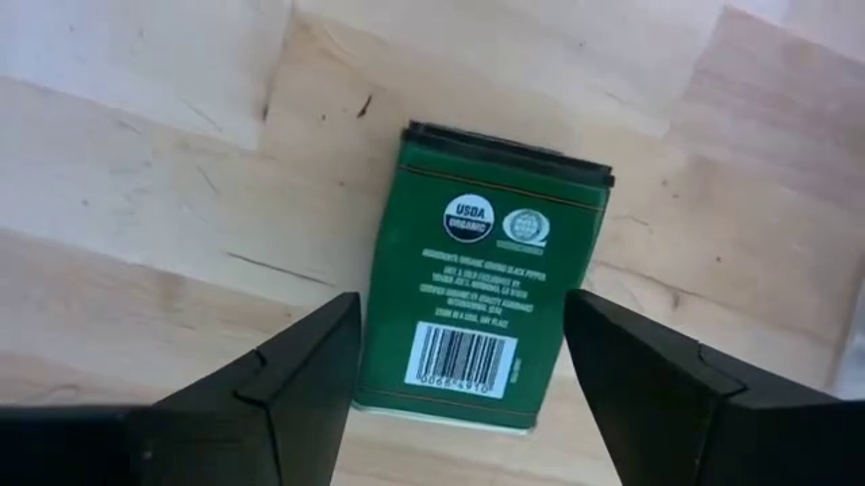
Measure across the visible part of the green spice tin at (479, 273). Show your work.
Actual span ≈ 7.9 cm
Endpoints: (446, 417), (511, 142)
Span in the image = √((511 - 446)² + (417 - 142)²) = 283 px
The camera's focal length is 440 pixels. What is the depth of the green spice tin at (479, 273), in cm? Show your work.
Depth = focal length × actual span / span in the image = 440 × 7.9 / 283 = 12.3 cm
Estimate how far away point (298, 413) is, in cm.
6.7
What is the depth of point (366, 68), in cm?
13.0
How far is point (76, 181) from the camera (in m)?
0.133
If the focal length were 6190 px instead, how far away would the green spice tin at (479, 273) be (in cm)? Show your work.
Depth = focal length × actual span / span in the image = 6190 × 7.9 / 283 = 172.8 cm
